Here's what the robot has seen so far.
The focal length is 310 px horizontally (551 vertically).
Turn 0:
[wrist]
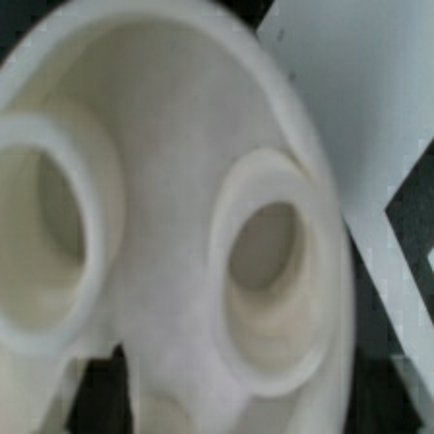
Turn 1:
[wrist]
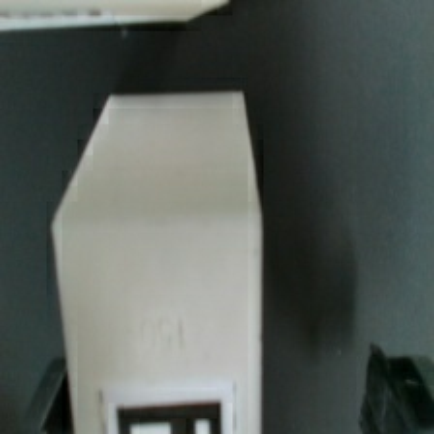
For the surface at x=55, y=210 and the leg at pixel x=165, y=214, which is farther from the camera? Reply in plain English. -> Looks like the surface at x=55, y=210.
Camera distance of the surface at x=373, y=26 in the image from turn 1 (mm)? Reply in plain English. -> About 81 millimeters.
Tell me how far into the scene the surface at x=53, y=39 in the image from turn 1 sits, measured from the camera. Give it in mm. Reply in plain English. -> Roughly 79 millimeters.
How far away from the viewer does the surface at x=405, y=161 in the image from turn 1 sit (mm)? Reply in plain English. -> The camera is 87 millimeters from the surface at x=405, y=161 in the image from turn 1.
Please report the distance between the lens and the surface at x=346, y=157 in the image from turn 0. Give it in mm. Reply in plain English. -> Approximately 101 millimeters.
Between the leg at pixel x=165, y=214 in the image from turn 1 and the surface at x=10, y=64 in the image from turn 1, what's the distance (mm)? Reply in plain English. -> Close to 58 millimeters.
